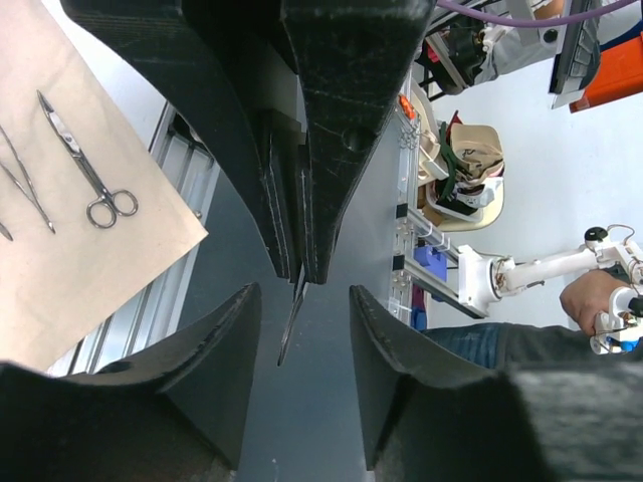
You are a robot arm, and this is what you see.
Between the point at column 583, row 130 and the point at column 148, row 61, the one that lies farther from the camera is the point at column 583, row 130.
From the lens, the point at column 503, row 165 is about 129 cm away.
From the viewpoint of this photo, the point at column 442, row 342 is 99 cm away.
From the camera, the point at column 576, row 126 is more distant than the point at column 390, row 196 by 128 cm.
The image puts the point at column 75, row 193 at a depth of 37 cm.
